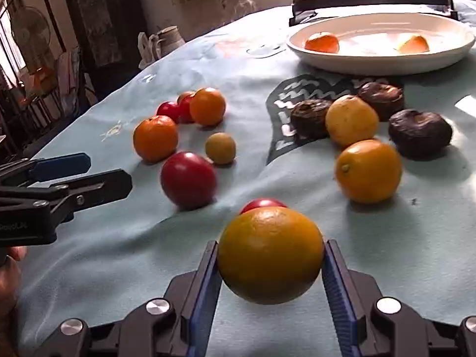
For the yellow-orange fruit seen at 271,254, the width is 0.038 m.
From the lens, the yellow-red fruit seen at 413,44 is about 0.287 m away.
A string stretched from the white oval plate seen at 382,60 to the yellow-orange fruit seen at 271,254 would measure 0.239 m.
